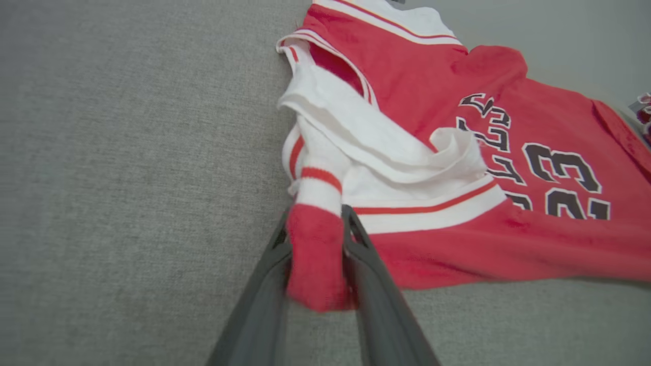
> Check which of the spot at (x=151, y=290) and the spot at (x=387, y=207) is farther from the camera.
The spot at (x=387, y=207).
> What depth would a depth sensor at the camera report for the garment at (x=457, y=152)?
~140mm.
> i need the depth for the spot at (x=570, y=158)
~225mm.
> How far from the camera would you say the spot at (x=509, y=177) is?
~189mm.
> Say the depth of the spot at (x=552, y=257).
~160mm.
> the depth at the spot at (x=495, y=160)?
~195mm.
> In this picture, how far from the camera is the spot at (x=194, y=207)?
~119mm.
